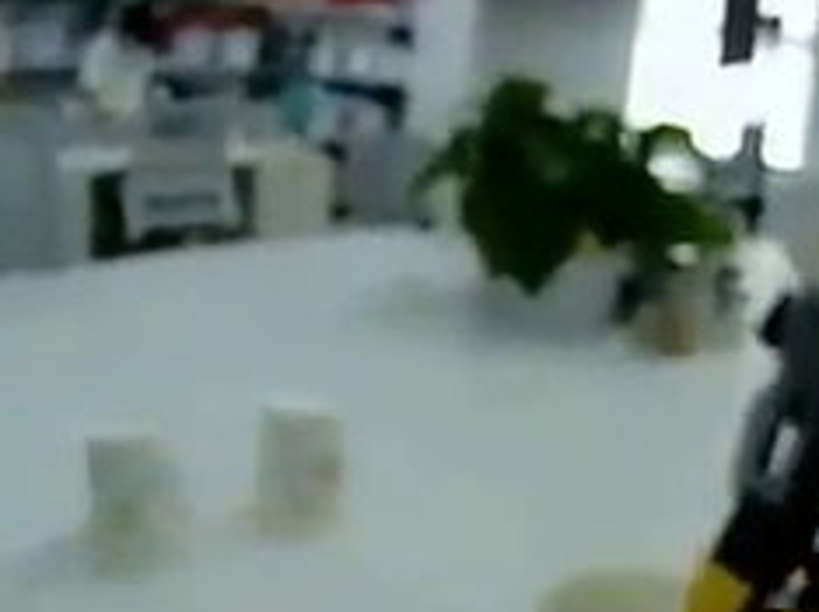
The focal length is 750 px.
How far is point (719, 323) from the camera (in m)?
0.911
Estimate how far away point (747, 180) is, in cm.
244.1
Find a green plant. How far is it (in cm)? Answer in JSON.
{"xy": [554, 183], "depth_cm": 79.5}
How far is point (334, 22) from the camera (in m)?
5.328
